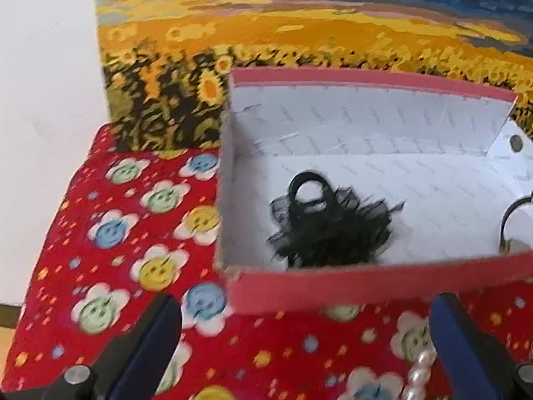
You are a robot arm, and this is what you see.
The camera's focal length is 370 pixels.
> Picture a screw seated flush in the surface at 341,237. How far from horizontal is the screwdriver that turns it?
46 deg.
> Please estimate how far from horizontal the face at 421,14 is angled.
83 deg.
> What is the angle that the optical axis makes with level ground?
44 deg.
